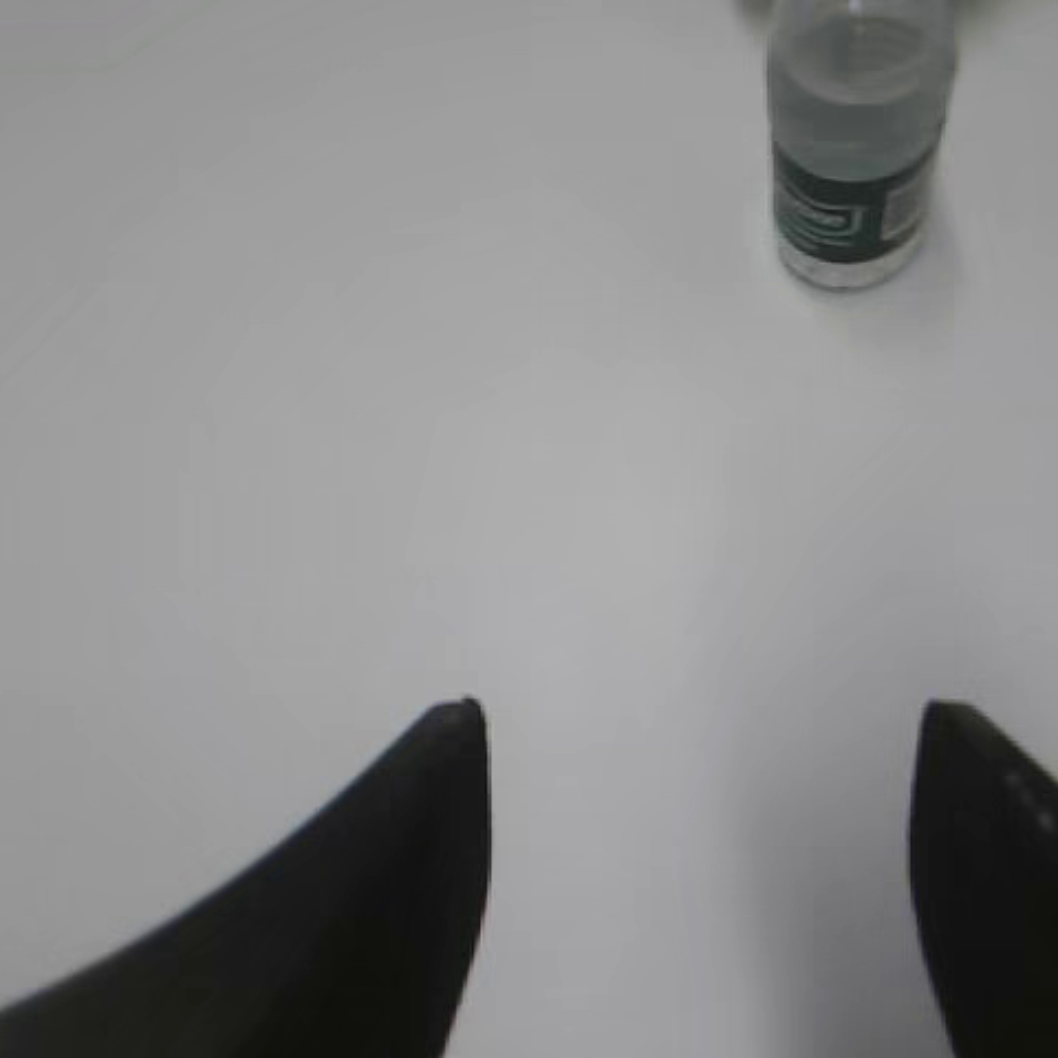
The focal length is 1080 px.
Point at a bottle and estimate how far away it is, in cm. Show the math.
Pixel: (860, 71)
Endpoints: (772, 144), (937, 144)
Span in pixels = 937 − 772 = 165 px
Actual span ≈ 5.2 cm
Distance from the camera = focal length × actual span ÷ span in pixels = 1080 × 5.2 ÷ 165 = 34.0 cm
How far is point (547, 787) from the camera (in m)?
0.370
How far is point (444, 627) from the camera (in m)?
0.392
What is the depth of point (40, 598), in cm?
41.1
